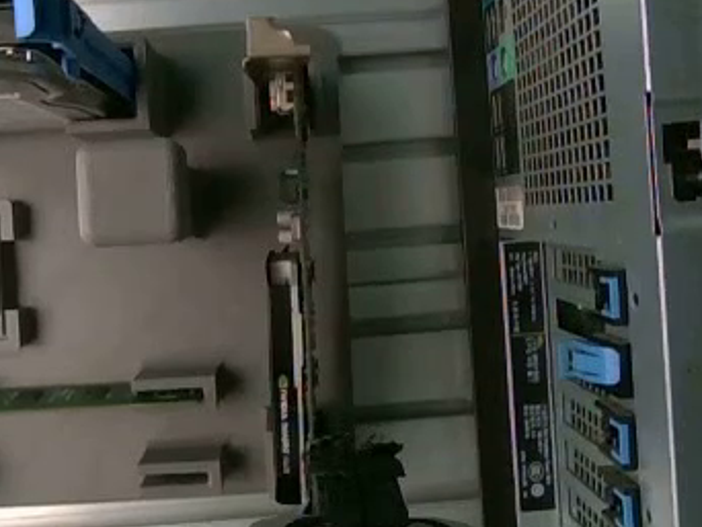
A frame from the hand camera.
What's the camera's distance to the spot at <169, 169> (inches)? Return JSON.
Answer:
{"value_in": 8.6}
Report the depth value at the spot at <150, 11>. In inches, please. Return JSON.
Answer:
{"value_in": 14.0}
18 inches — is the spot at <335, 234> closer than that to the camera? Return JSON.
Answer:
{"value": true}
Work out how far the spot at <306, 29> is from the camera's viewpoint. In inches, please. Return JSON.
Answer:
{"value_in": 14.0}
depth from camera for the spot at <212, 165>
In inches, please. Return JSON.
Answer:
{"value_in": 14.0}
